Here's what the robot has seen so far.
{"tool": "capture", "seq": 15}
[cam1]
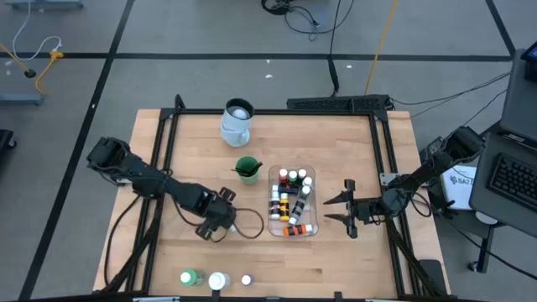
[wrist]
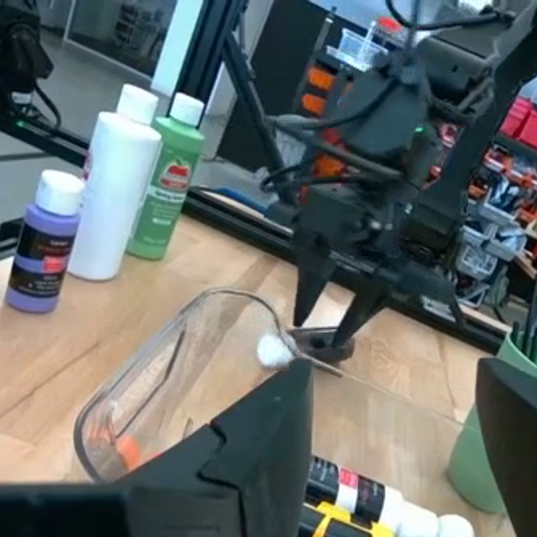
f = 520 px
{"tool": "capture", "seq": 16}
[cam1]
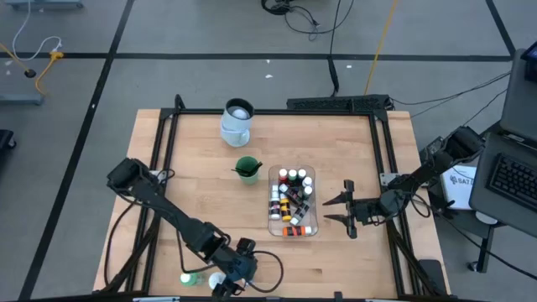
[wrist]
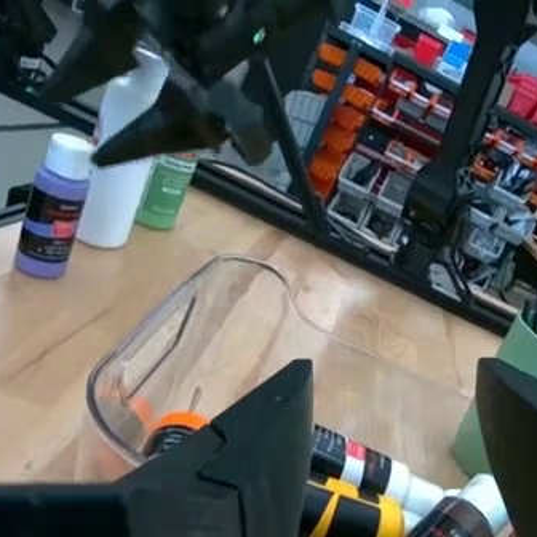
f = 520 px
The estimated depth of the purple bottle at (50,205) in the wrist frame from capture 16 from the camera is 34.3 cm.
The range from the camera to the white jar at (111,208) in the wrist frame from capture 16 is 42.6 cm.
